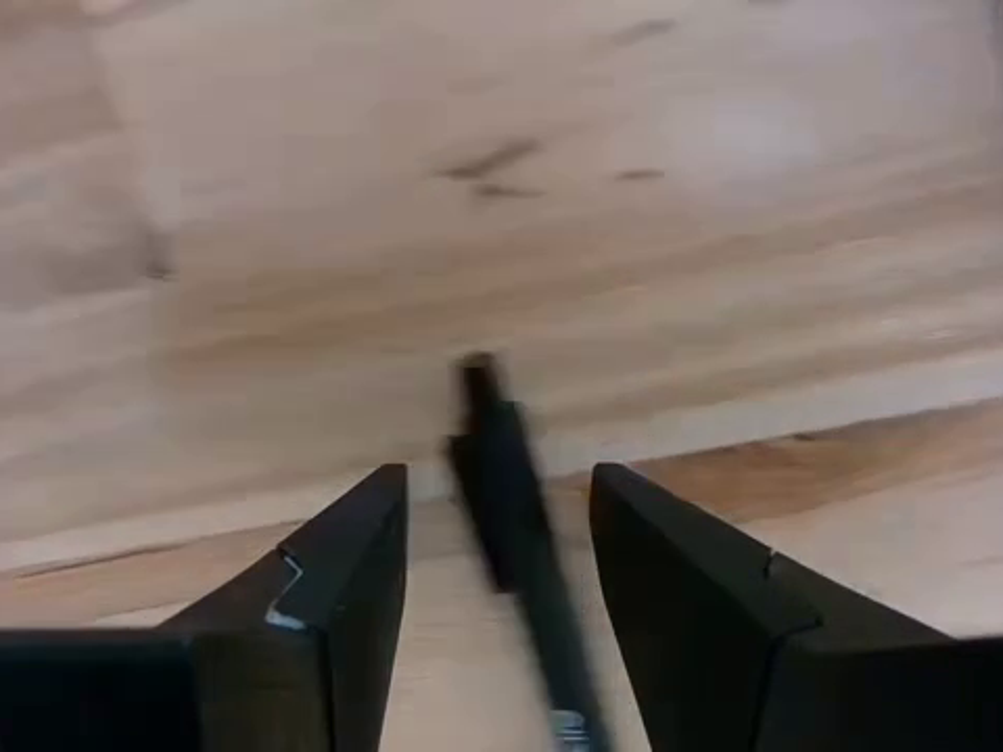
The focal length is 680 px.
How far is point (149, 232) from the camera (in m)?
0.095
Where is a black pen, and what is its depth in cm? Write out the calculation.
Position in the image: (515, 548)
Edges: (487, 567), (556, 548)
Size in the image = √((556 − 487)² + (567 − 548)²) = 72 px
Real size ≈ 1.2 cm
Depth = focal length × real size ÷ size in the image = 680 × 1.2 ÷ 72 = 11.3 cm
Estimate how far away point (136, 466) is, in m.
0.108
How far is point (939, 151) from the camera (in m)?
0.090
